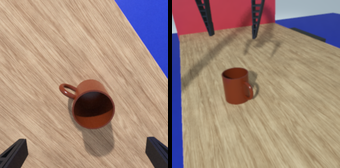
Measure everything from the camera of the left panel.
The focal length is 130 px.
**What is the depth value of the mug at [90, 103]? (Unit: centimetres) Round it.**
Its depth is about 31 centimetres.

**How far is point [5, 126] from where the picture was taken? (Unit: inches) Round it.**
Close to 13 inches.

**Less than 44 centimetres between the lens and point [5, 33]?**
yes

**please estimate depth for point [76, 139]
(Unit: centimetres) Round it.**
34 centimetres or so.

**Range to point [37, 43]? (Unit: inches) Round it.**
Point [37, 43] sits about 11 inches away.

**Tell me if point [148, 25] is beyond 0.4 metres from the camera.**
yes

